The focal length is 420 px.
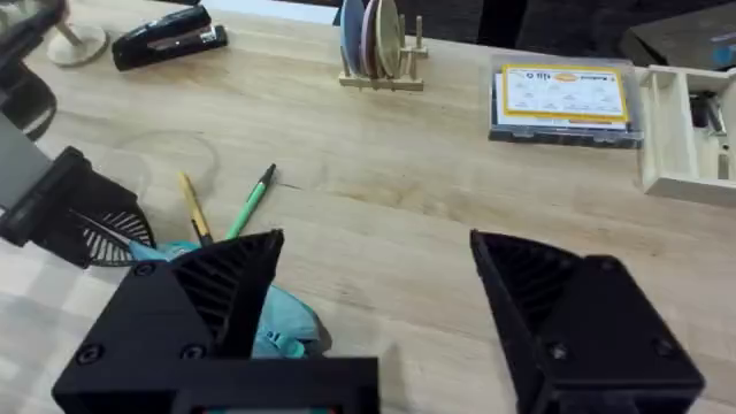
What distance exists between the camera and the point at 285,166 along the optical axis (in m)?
0.59

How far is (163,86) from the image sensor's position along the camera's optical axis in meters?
0.68

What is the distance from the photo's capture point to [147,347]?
0.11 meters

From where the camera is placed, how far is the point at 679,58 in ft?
5.02

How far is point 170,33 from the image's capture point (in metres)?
0.68

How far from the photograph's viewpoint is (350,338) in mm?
474

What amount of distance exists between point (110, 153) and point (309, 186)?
12.17 inches

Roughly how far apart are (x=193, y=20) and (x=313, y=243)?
0.42m

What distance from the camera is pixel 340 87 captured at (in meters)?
0.65

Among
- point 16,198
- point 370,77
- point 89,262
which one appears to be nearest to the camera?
point 16,198

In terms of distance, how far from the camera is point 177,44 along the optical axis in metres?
0.70

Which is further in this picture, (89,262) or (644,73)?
(644,73)

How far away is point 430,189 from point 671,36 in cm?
158.5

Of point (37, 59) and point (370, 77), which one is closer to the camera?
point (370, 77)

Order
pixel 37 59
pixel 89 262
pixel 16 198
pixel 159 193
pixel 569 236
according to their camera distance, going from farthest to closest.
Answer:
pixel 37 59 > pixel 159 193 > pixel 569 236 > pixel 89 262 > pixel 16 198

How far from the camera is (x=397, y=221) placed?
1.763 feet

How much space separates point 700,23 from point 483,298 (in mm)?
1755

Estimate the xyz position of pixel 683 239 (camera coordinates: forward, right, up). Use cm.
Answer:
(50.0, 37.0, -4.6)

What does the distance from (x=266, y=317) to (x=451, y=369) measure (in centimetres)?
20.4

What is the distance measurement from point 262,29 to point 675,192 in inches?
26.20

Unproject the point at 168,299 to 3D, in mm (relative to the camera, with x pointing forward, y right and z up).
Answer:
(128, -62, -30)

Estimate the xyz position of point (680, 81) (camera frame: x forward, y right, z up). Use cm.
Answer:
(55.8, 40.8, 16.0)

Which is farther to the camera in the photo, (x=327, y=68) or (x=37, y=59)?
(x=37, y=59)
